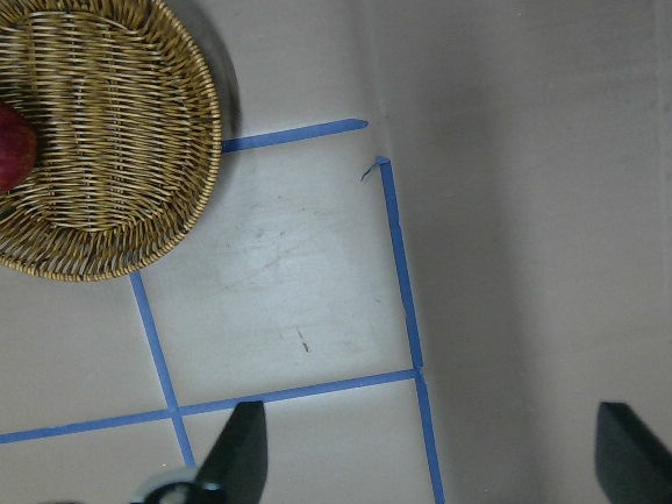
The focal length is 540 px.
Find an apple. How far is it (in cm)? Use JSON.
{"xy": [16, 132], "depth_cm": 40.4}
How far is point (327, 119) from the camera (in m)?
0.45
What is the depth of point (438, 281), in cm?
48.2
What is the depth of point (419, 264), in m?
0.48
